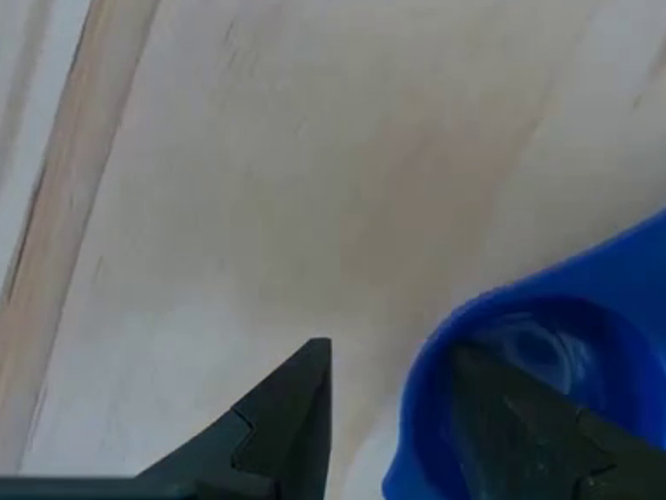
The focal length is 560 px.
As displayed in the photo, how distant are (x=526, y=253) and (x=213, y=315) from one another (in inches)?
2.84

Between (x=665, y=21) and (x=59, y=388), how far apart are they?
155 mm

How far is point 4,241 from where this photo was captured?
0.405 feet

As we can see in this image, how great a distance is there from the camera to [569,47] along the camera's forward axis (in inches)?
4.46

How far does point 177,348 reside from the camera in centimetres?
13.0

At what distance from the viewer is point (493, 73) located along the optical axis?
0.376 ft

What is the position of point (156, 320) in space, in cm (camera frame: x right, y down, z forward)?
(-4.0, 1.6, 12.9)

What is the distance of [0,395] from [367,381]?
3.45 inches

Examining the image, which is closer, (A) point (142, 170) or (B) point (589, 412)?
(B) point (589, 412)

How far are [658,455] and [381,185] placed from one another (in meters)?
0.074

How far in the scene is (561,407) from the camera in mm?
74

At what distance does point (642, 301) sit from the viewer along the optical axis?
10.7 centimetres

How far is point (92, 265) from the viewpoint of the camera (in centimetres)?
12.5

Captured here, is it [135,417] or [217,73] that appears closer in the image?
[217,73]

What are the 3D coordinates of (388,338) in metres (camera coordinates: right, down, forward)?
(0.013, 0.021, 0.130)

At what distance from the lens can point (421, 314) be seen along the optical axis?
0.420 feet

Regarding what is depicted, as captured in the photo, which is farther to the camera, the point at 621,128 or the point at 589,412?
the point at 621,128

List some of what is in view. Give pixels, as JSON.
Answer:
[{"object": "blue cup", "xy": [531, 367]}]
